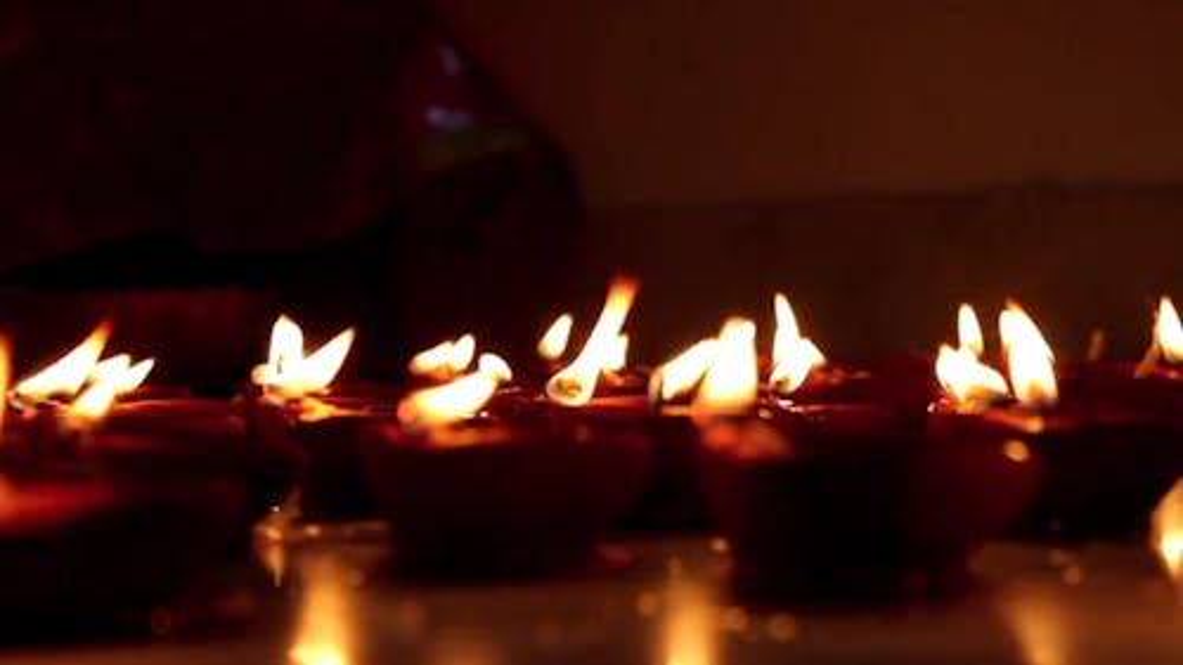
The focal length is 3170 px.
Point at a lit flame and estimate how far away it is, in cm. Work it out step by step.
Pixel: (595, 349)
Edges: (564, 403), (632, 280)
Apparent size = sqrt((632 - 564)^2 + (403 - 280)^2) = 141 px
Actual size ≈ 3.4 cm
Depth = focal length * actual size / apparent size = 3170 * 3.4 / 141 = 76.4 cm
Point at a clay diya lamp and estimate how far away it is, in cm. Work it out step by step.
Pixel: (843, 493)
Edges: (703, 453), (994, 533)
Apparent size = sqrt((994 - 703)^2 + (533 - 453)^2) = 302 px
Actual size ≈ 6.0 cm
Depth = focal length * actual size / apparent size = 3170 * 6.0 / 302 = 63.0 cm
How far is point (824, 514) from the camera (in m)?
0.625
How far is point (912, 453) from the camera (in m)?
0.624
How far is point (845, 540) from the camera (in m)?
0.628
